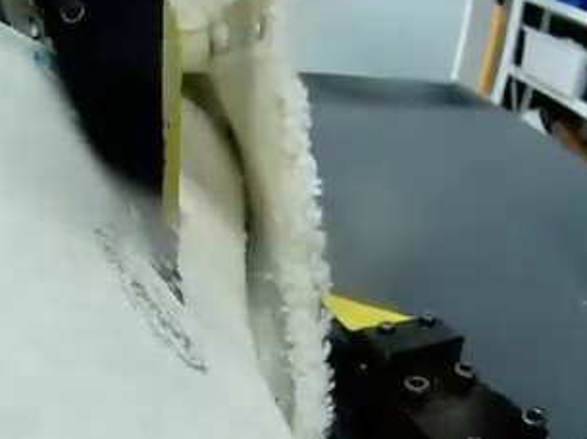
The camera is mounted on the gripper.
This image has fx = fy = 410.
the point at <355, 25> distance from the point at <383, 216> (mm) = 273
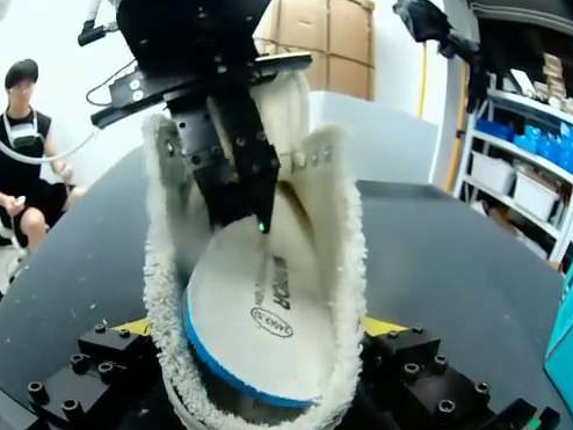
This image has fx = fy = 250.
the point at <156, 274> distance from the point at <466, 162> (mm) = 2346
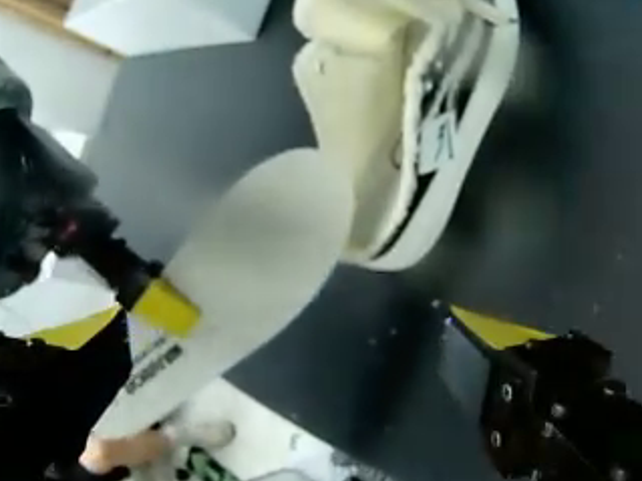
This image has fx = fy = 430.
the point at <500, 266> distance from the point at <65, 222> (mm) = 272
